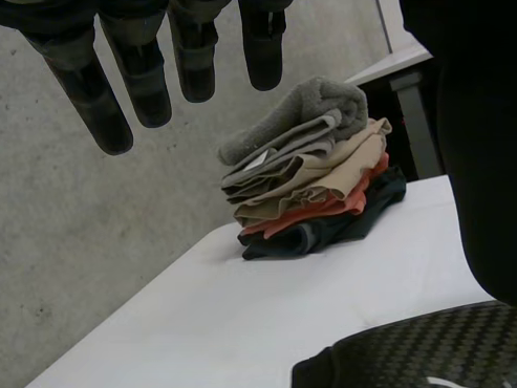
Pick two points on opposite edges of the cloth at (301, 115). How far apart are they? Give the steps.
Actual size ≈ 18.1 cm
Endpoints: (241, 132), (365, 99)
Size in the image = √((365 - 241)² + (132 - 99)²) = 128 px
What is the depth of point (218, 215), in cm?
100.9
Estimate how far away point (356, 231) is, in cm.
60.1
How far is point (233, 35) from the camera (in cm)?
115.4
